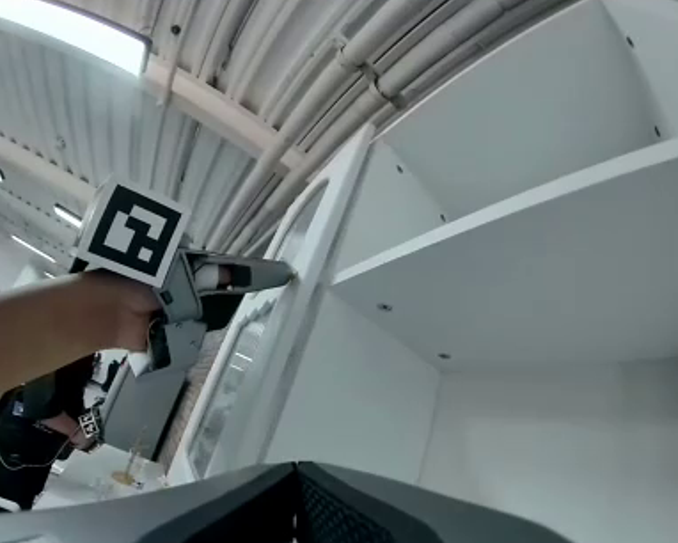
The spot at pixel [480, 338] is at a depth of 0.276 m.
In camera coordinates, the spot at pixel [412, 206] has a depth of 0.452 m.
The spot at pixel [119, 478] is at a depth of 0.882 m.
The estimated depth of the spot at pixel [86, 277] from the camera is 0.156 m.
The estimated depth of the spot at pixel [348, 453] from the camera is 0.237 m.
